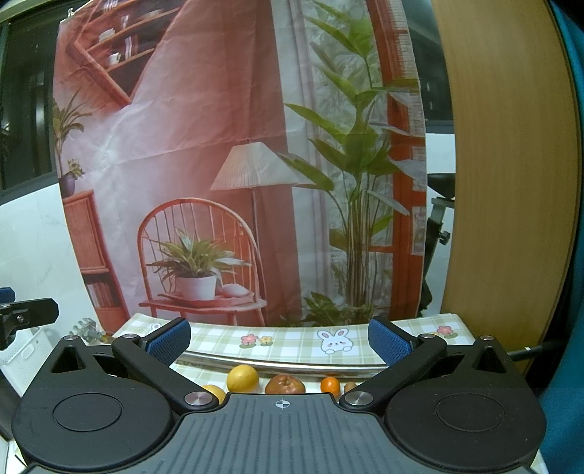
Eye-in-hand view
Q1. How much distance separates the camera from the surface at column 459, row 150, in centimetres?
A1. I'd estimate 48.8 cm.

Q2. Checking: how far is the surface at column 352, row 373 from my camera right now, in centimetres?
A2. Maybe 45.7 cm.

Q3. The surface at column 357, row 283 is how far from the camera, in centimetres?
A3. Close to 80.6 cm.

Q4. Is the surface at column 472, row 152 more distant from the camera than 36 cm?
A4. Yes.

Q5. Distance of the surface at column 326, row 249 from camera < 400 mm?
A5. No.

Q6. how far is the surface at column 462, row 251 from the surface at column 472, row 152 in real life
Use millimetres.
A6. About 237 mm.

